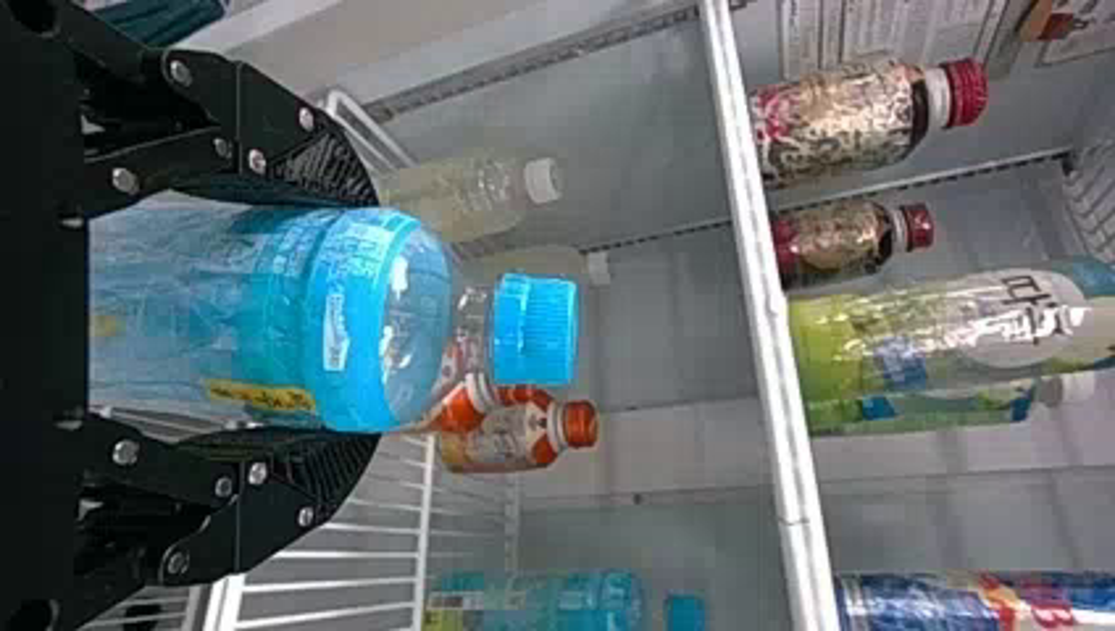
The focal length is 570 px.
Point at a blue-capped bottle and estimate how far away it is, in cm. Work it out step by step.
Position in the image: (301, 316)
Opposite edges: (335, 211), (335, 429)
Size in the image = 429 - 211 = 218 px
True size: about 5.8 cm
Depth = focal length * true size / size in the image = 570 * 5.8 / 218 = 15.2 cm
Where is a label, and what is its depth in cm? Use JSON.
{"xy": [269, 398], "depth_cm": 14.5}
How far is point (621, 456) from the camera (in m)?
0.593
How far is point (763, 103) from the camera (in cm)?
34.1
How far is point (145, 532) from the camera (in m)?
0.102
